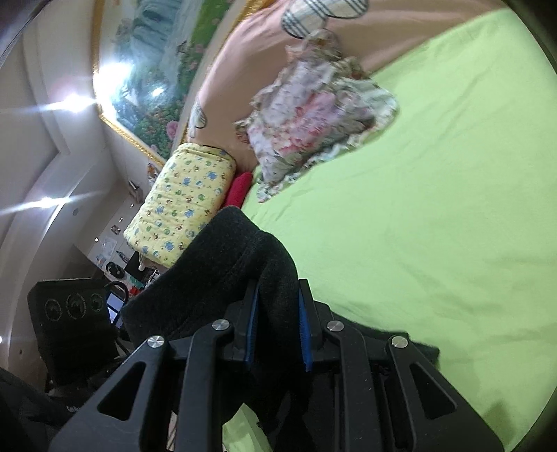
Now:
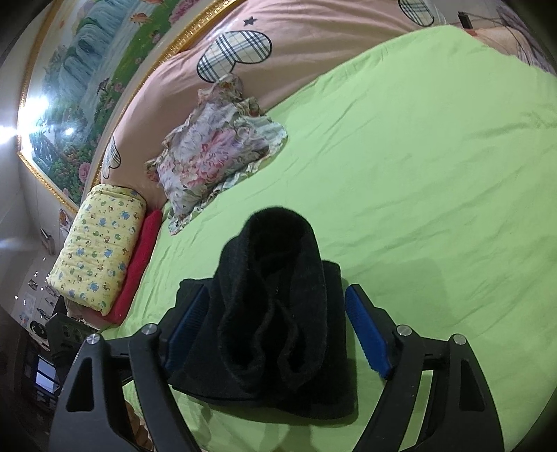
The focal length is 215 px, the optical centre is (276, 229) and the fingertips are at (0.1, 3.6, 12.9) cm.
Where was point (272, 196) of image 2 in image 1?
[381, 182]
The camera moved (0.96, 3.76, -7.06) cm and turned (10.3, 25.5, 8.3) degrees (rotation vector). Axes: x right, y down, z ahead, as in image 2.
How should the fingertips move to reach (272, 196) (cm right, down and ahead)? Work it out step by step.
Same point in image 1: (381, 182)
Lens distortion: too large to triangulate
Depth ≈ 36.1 cm
Right of the camera = (x - centre x) × depth / focal length = (272 - 276) × 36.1 / 215 = -0.7 cm
Down from the camera = (y - centre y) × depth / focal length = (196 - 229) × 36.1 / 215 = -5.5 cm
From the fingertips = (right, down, depth) - fingertips = (-0.7, -5.5, 36.1) - (0.1, 3.6, 12.9) = (-0.8, -9.1, 23.2) cm
Between the fingers? no
